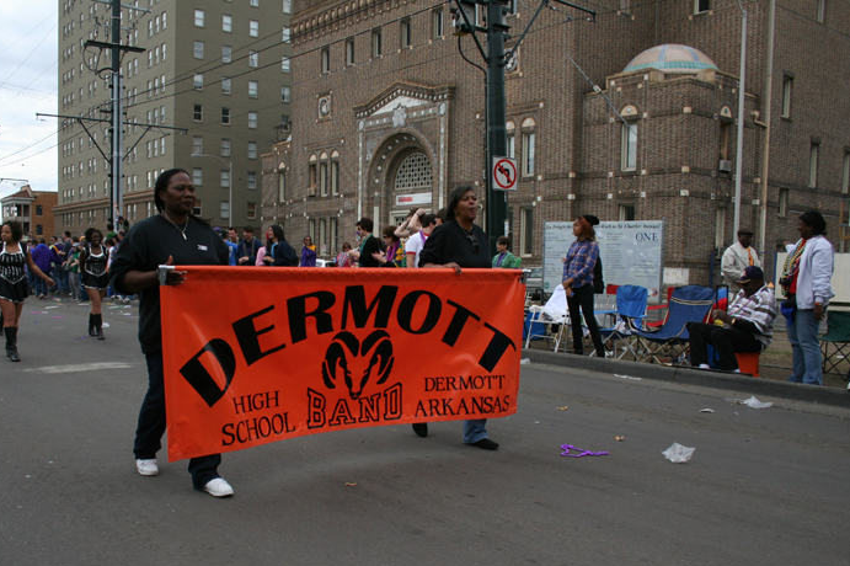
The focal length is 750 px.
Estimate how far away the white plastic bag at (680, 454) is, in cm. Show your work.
Edge pixels: (662, 451), (689, 459)
Real span ≈ 21.4 cm
Span in the image = √((689 - 662)² + (459 - 451)²) = 28 px
Depth = focal length × real span / span in the image = 750 × 21.4 / 28 = 573.2 cm
